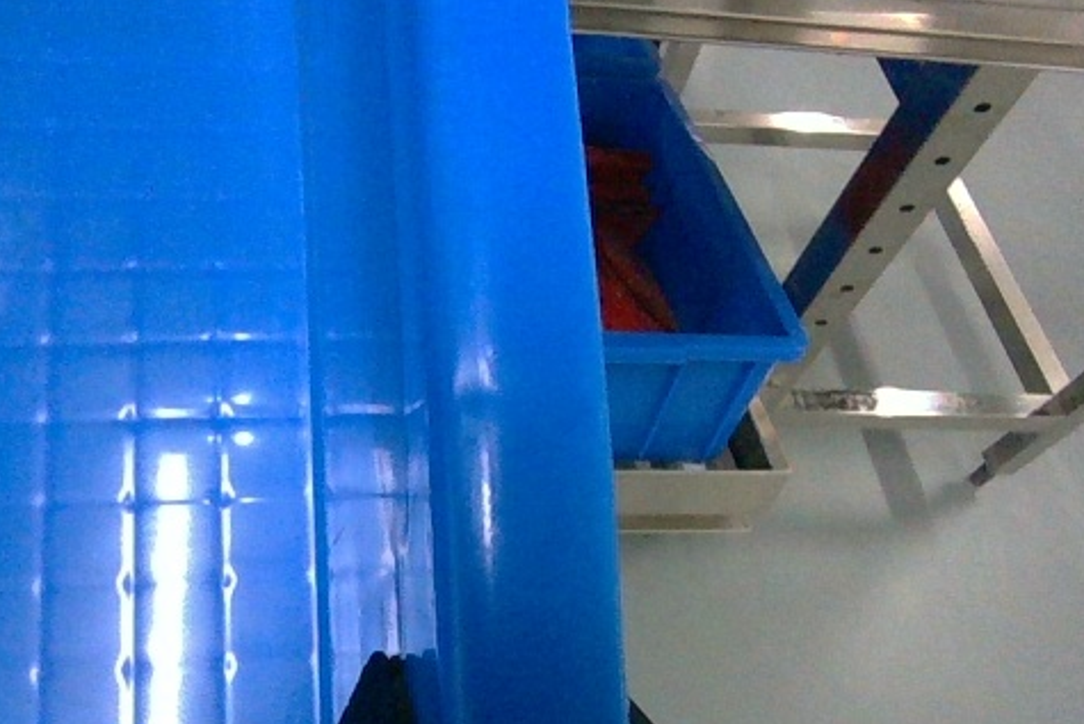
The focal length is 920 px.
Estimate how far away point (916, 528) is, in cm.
111.7
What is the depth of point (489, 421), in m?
0.076
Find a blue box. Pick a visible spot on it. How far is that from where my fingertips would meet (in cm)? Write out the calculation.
Where the fingertips would meet: at (494, 683), depth ~ 10.1 cm
Blue box: at (681, 387), depth ~ 85.8 cm
Forward = object depth - fingertip depth = 85.8 - 10.1 = 75.7 cm
Right of the fingertips ~ 24.2 cm
Down from the fingertips ~ -10.6 cm
Total distance = sqrt(forward**2 + right**2 + down**2) = sqrt(75.7**2 + 24.2**2 + (-10.6)**2) = 80.2 cm
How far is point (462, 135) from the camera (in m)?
0.081
